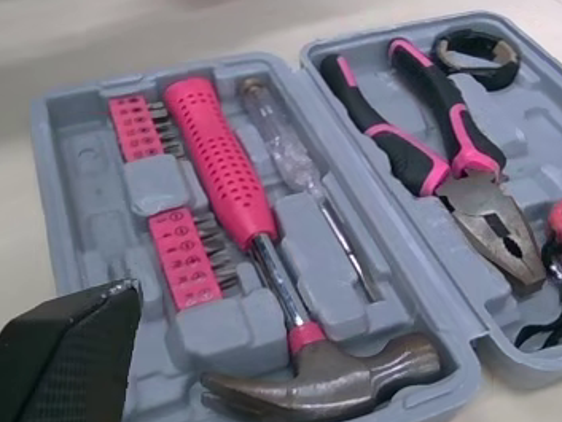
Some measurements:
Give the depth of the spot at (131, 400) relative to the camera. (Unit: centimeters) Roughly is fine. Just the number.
20
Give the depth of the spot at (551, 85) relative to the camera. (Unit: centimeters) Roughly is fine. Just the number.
31
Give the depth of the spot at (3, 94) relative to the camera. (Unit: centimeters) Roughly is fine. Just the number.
32
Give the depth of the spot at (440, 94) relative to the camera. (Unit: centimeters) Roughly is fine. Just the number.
29
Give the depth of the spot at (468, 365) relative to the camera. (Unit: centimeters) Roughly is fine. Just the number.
20
